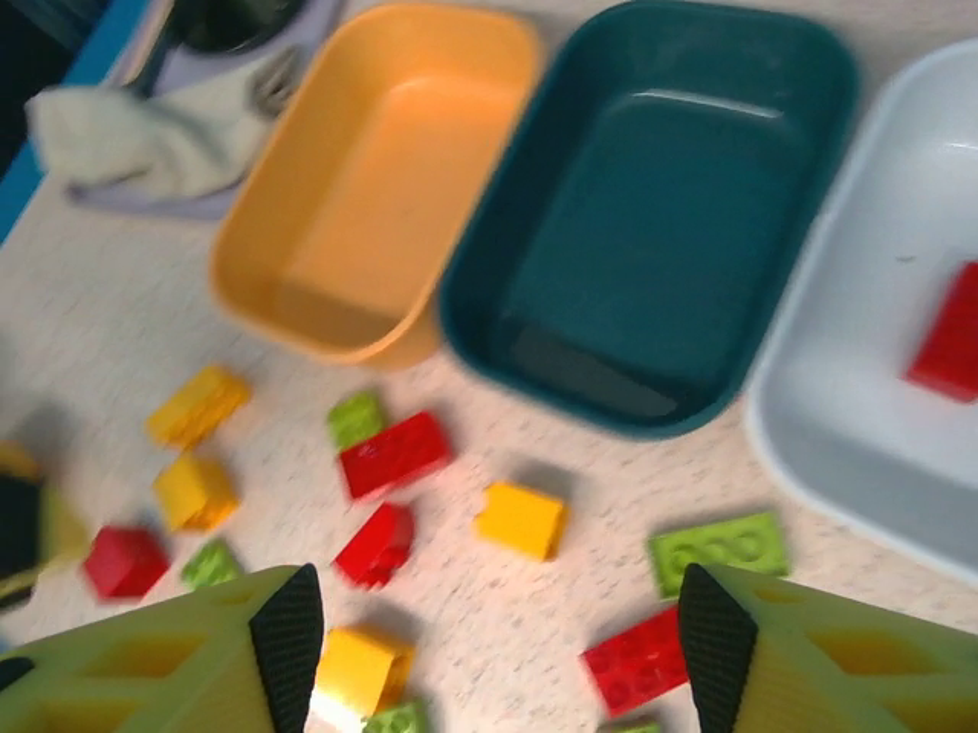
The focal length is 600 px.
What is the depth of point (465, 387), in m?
0.37
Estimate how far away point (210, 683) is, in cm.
6.0
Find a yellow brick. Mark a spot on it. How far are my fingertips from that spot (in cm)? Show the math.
Where the fingertips would meet: pixel (500, 594), depth ≈ 9.3 cm
Yellow brick: pixel (520, 519), depth ≈ 30.9 cm
Ahead = object depth − fingertip depth = 30.9 − 9.3 = 21.6 cm
Right of the fingertips ≈ 1.4 cm
Down from the fingertips ≈ 4.1 cm
Straight-line distance = √(ahead² + right² + down²) = √(21.6² + 1.4² + 4.1²) = 22.0 cm
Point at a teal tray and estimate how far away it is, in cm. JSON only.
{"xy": [656, 231], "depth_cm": 36.5}
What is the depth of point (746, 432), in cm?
32.0
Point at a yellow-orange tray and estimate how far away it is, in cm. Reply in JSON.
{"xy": [373, 167], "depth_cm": 44.5}
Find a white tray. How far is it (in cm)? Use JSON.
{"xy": [856, 382], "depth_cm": 31.0}
